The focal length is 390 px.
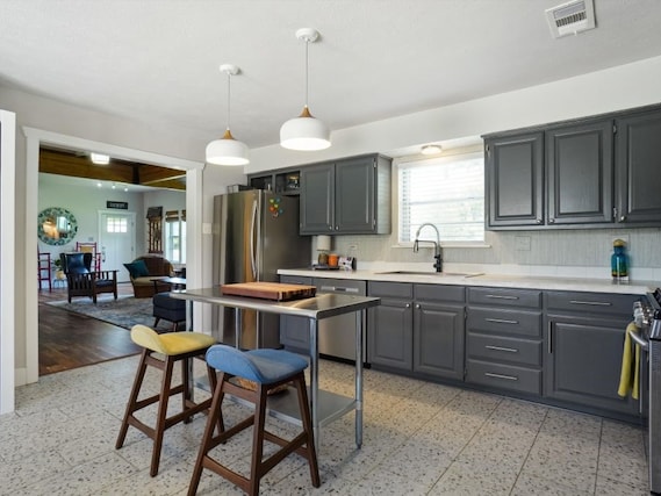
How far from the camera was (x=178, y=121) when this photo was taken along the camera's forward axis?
4075 millimetres

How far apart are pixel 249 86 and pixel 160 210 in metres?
8.87

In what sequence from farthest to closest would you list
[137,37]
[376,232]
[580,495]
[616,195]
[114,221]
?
1. [114,221]
2. [376,232]
3. [616,195]
4. [137,37]
5. [580,495]

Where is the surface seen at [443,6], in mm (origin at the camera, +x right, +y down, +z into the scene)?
(594, -1279, 2112)

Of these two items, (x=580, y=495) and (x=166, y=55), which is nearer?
(x=580, y=495)

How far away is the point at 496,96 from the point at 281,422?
303cm

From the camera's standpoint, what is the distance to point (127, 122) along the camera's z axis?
391cm

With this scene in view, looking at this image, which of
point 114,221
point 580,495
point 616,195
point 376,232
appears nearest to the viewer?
point 580,495

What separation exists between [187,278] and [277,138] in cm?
195

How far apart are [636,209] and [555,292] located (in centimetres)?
77

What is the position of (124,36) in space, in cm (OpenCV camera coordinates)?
(-126, -129, 237)

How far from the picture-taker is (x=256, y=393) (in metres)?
1.74

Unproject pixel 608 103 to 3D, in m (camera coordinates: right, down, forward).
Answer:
(1.97, -1.02, 2.88)

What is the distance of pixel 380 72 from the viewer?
289 centimetres

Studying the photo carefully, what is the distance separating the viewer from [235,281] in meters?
4.43

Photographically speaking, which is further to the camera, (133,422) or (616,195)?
(616,195)

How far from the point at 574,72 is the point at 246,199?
3.12m

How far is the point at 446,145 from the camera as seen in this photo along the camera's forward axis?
148 inches

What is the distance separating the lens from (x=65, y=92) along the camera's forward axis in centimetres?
319

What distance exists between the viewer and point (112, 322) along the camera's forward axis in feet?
18.7

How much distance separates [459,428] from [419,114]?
2671 mm

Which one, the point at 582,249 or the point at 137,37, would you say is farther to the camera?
the point at 582,249

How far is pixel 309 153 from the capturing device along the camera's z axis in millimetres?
4479
